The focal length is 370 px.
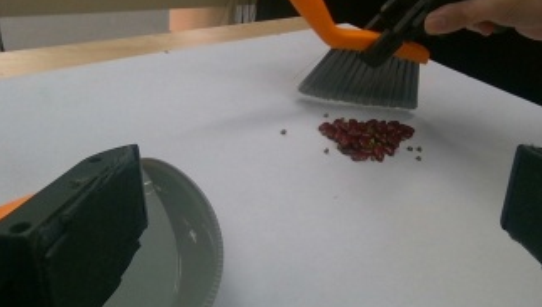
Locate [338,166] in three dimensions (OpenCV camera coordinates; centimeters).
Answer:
(5.8, 1.2, 31.4)

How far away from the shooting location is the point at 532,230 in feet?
0.288

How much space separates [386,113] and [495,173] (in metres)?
0.129

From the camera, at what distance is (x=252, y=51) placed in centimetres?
50.4

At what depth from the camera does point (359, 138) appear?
354 mm

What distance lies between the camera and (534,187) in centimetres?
8.7

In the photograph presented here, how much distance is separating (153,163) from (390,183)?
0.191 meters

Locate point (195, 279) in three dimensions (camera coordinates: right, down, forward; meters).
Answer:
(-0.038, 0.064, 0.187)

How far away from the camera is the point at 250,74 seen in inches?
17.24

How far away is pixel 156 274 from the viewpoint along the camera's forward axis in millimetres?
202

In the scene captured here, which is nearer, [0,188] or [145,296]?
[145,296]

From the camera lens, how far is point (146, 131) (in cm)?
31.0

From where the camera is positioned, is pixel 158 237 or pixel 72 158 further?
pixel 72 158

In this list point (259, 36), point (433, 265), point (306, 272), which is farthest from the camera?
point (259, 36)

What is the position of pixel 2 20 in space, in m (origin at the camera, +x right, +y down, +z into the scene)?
(-0.928, -0.460, 1.285)

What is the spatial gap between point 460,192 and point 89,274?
318mm

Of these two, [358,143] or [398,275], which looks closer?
[398,275]

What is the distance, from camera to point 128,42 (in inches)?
19.11

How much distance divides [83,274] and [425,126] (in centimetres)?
40.3

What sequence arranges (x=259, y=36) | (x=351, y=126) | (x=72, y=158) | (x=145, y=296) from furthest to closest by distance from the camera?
(x=259, y=36), (x=351, y=126), (x=72, y=158), (x=145, y=296)

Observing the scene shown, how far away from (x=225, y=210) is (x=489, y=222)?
211 mm

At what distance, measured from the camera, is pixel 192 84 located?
15.50 inches

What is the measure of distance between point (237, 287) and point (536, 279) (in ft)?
0.681
